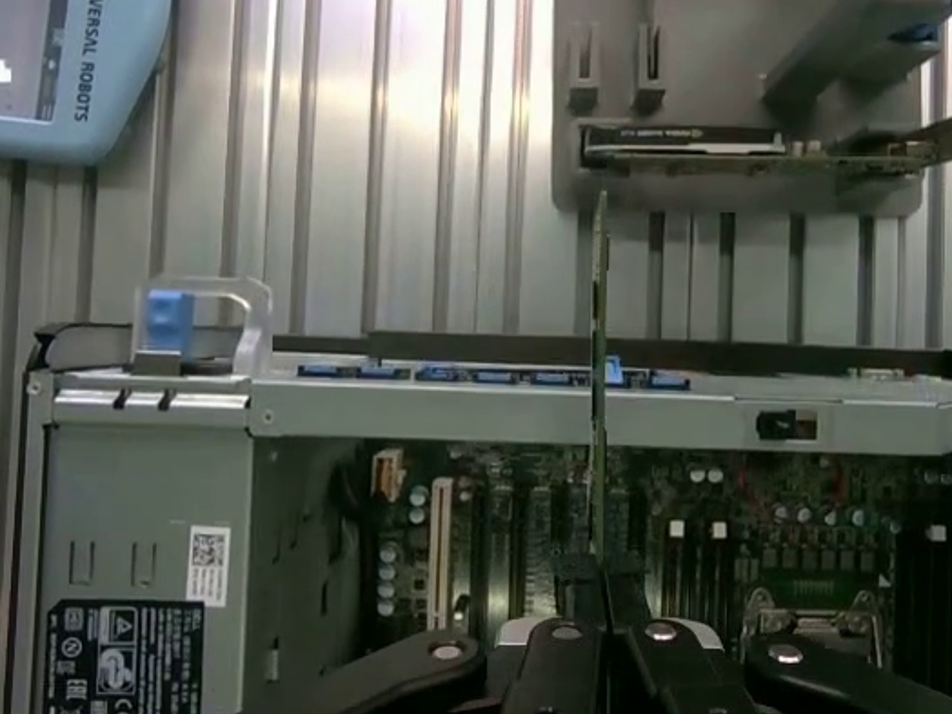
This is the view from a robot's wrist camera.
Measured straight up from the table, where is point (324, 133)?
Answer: 0.0 centimeters
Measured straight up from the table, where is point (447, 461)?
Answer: 1.8 centimeters
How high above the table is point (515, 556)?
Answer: 1.9 centimeters
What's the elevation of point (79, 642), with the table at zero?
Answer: 16.3 centimeters
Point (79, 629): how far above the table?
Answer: 16.3 centimeters
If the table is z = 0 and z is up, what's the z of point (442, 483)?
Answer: 2.9 centimeters
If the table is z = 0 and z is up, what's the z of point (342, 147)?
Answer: 0.0 centimeters
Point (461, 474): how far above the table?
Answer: 1.9 centimeters
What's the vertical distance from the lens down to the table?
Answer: 39.8 centimeters
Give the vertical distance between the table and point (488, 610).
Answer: 2.1 centimeters
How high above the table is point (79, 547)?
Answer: 16.3 centimeters
